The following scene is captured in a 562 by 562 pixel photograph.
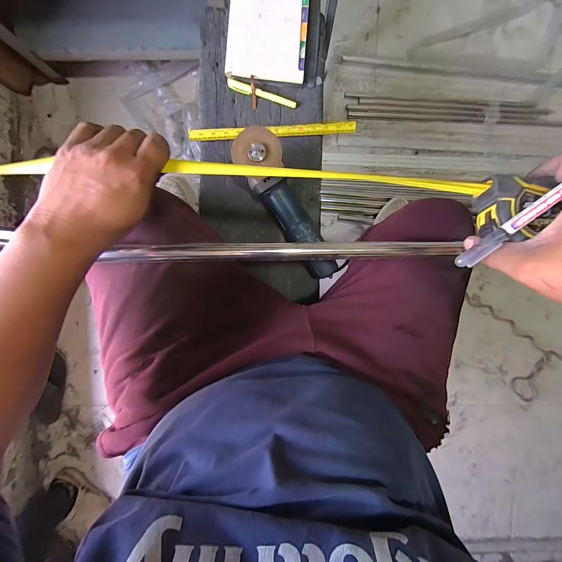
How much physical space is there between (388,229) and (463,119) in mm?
787

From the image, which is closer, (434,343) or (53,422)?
(434,343)

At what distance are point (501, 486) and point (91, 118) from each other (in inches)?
76.47

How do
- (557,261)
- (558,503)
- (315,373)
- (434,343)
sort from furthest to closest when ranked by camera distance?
(558,503) > (434,343) > (315,373) > (557,261)

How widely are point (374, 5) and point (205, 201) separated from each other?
930 millimetres

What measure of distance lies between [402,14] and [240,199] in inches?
34.97

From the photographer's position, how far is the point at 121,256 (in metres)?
0.38

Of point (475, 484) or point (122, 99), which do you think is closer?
point (122, 99)

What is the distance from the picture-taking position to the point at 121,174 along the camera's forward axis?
10.31 inches

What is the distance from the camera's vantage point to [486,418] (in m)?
1.02

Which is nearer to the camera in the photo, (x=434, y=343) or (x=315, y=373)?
(x=315, y=373)

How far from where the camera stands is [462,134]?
0.95m

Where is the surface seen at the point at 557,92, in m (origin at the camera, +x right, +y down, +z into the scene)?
(0.905, -0.618, 0.902)

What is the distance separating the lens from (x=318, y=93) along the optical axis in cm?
55.2

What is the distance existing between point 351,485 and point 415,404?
18.6cm

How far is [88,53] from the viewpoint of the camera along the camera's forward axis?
2.513 ft

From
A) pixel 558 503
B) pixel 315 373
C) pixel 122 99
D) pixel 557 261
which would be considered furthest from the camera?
pixel 558 503

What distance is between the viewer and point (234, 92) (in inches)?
21.41

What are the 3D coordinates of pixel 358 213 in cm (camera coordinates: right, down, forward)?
(26.7, -23.4, 94.7)

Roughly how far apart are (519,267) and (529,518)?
4.507 feet

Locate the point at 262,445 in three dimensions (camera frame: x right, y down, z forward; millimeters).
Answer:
(-17, 157, 263)

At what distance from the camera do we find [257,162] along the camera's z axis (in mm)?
476

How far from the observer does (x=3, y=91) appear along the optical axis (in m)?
0.83
